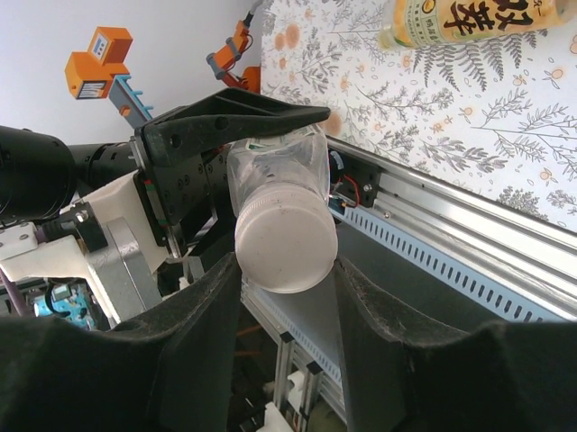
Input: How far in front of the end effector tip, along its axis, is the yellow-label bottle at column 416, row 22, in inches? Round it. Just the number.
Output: 12
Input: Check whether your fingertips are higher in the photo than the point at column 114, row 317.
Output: yes
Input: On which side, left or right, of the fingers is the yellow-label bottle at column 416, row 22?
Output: right
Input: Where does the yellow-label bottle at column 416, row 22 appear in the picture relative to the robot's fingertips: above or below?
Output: above
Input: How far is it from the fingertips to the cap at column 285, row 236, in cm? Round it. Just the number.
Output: 2
